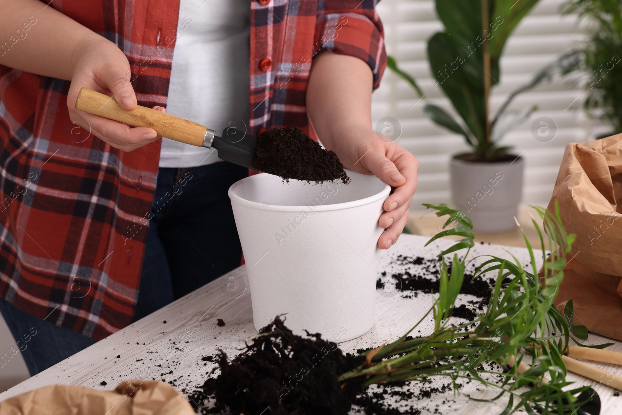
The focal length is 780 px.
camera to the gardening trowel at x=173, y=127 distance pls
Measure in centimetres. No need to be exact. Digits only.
80
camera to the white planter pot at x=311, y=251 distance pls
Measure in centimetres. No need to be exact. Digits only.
77
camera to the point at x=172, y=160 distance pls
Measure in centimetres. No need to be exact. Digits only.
99
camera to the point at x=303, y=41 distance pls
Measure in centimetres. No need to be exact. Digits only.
100
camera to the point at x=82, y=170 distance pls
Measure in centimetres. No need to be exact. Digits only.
97
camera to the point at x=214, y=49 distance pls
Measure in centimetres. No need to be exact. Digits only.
96
